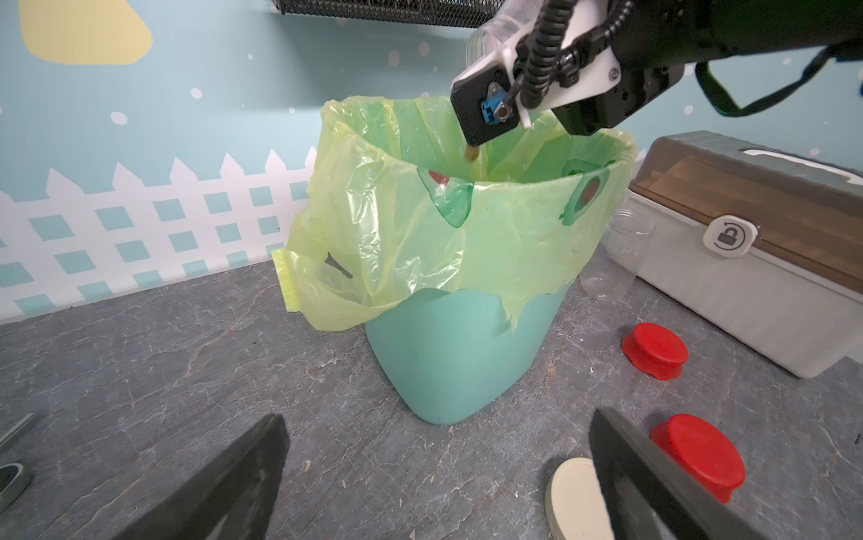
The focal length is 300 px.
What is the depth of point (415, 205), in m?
0.158
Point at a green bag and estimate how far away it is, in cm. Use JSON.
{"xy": [411, 220], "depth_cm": 16.1}
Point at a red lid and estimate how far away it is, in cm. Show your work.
Location: (657, 351)
Opposite edges: (645, 372), (665, 328)
Size in pixels = √((665 - 645)² + (372 - 328)²) = 48 px
Physical size ≈ 6.7 cm
Distance from the camera = focal length · physical size / size in pixels = 300 · 6.7 / 48 = 41.9 cm
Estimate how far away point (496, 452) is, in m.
0.303
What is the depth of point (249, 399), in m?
0.324
